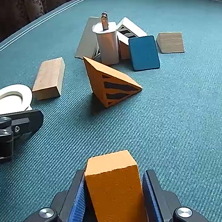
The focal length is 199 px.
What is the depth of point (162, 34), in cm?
22.6
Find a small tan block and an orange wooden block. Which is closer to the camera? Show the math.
Small tan block: at (169, 42), depth ~ 22.7 cm
Orange wooden block: at (114, 192), depth ~ 10.6 cm
Comparison: 10.6 < 22.7
Closer: orange wooden block
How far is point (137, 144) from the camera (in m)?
0.150
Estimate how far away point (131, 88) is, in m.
0.180
